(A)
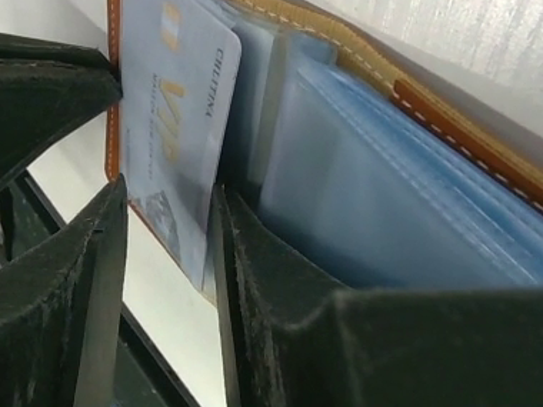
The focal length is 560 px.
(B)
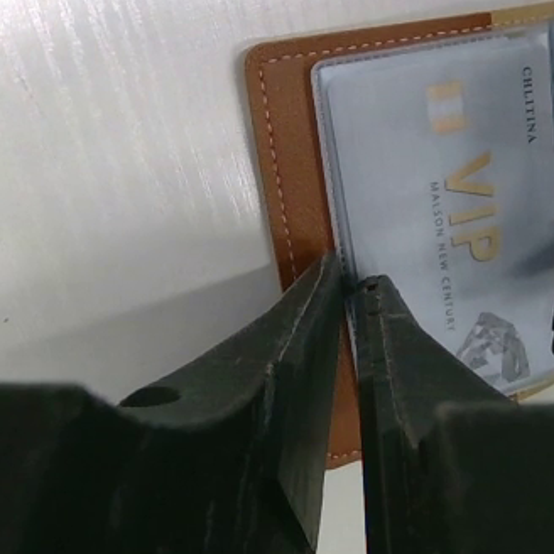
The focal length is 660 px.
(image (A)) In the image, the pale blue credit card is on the left.
